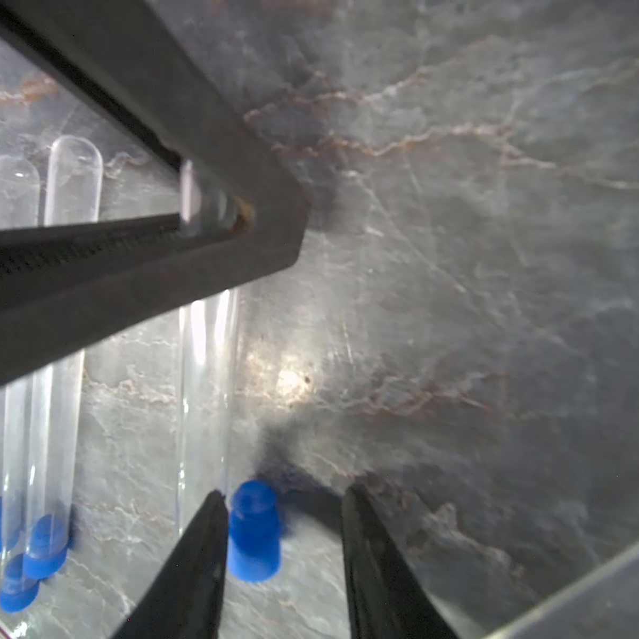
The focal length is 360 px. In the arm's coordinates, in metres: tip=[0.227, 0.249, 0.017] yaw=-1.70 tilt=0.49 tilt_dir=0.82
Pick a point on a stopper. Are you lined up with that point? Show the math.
Stopper: pixel (253, 530)
Where the gripper would land: (296, 493)
Error right in the picture ≈ -0.009 m
Error up in the picture ≈ -0.007 m
Picture right, in the arm's axes = (cos(yaw), sin(yaw)) = (cos(-1.70), sin(-1.70)) = (-0.129, -0.992)
Picture up, in the arm's axes = (-sin(yaw), cos(yaw)) = (0.992, -0.129)
Move = error right * picture right + error up * picture up = -0.009 * (-0.129, -0.992) + (-0.007) * (0.992, -0.129) = (-0.006, 0.010) m
Goal = tip + move = (0.227, 0.249) + (-0.006, 0.010) = (0.221, 0.259) m
Length of the move = sqrt((-0.006)^2 + 0.010^2) = 0.012 m
Lined up (within 0.02 m)? 0.012 < 0.02, so yes
